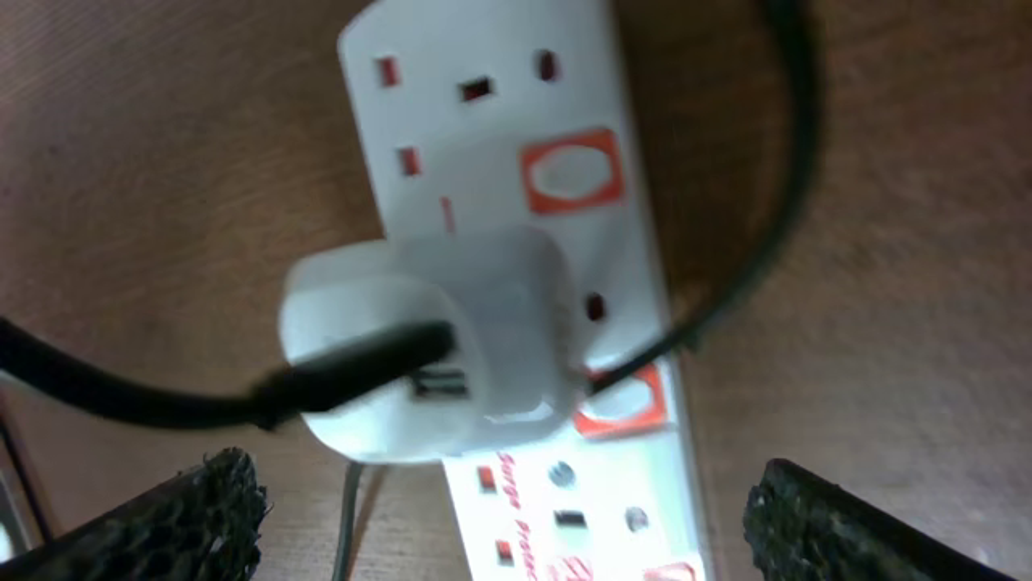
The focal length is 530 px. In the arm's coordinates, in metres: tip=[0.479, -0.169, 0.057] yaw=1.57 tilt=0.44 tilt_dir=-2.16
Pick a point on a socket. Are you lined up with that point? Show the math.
Socket: pixel (549, 178)
Spot straight below the gripper: (527, 458)
Error right in the image ≈ -0.005 m (as if seen from straight overhead; perspective puts the point's pixel right of the landing spot)
Error up in the image ≈ 0.055 m
Image right, in the arm's axes = (cos(yaw), sin(yaw)) = (cos(1.57), sin(1.57)) = (0.001, 1.000)
Image up, in the arm's axes = (-sin(yaw), cos(yaw)) = (-1.000, 0.001)
Move = error right · image right + error up · image up = -0.005 · (0.001, 1.000) + 0.055 · (-1.000, 0.001) = (-0.055, -0.005) m
Goal = tip + move = (0.479, -0.169) + (-0.055, -0.005) = (0.424, -0.174) m
Distance to move = √((-0.055)² + (-0.005)²) = 0.055 m
Lined up (within 0.02 m)? 0.055 ≥ 0.02, so no
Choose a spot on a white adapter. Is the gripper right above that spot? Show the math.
White adapter: pixel (508, 347)
Spot straight below the gripper: (527, 458)
Error right in the image ≈ -0.002 m
Error up in the image ≈ 0.024 m
Image right, in the arm's axes = (cos(yaw), sin(yaw)) = (cos(1.57), sin(1.57)) = (0.001, 1.000)
Image up, in the arm's axes = (-sin(yaw), cos(yaw)) = (-1.000, 0.001)
Move = error right · image right + error up · image up = -0.002 · (0.001, 1.000) + 0.024 · (-1.000, 0.001) = (-0.024, -0.002) m
Goal = tip + move = (0.479, -0.169) + (-0.024, -0.002) = (0.455, -0.171) m
Distance to move = √((-0.024)² + (-0.002)²) = 0.024 m
Lined up (within 0.02 m)? 0.024 ≥ 0.02, so no
